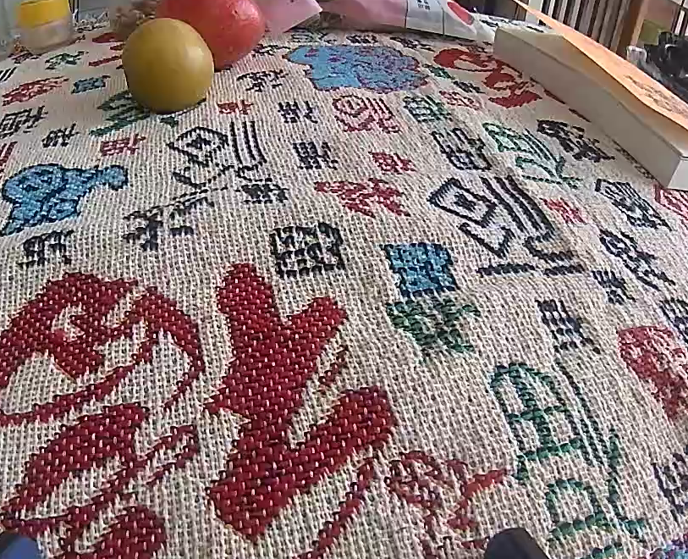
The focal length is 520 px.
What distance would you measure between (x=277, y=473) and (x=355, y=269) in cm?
7.5

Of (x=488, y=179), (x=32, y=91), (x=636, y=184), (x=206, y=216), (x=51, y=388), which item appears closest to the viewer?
(x=51, y=388)

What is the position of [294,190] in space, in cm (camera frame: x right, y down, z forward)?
(-1.8, -3.4, 19.5)

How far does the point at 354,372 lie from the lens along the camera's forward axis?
13.9 centimetres

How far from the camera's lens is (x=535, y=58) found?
13.79 inches

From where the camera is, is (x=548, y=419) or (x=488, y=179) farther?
(x=488, y=179)

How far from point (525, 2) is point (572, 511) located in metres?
2.351

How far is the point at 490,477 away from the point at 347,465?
0.120 feet

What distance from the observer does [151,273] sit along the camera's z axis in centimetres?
15.8

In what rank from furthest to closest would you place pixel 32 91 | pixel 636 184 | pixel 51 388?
pixel 32 91, pixel 636 184, pixel 51 388

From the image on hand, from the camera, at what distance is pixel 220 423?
0.123m

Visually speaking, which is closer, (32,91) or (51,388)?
(51,388)

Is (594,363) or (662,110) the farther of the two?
(662,110)

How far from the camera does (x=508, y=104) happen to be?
11.90 inches

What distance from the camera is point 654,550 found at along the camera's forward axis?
0.108 metres

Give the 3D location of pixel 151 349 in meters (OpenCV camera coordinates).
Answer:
(-0.053, 0.019, 0.138)

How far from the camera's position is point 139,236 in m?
0.165

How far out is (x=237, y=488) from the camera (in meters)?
0.111

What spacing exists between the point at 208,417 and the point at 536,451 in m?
0.087

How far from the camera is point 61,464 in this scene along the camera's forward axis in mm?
108

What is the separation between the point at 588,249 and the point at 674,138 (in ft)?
0.446

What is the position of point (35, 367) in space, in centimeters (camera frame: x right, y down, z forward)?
(-8.8, 2.2, 12.8)

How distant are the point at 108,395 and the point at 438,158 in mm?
179
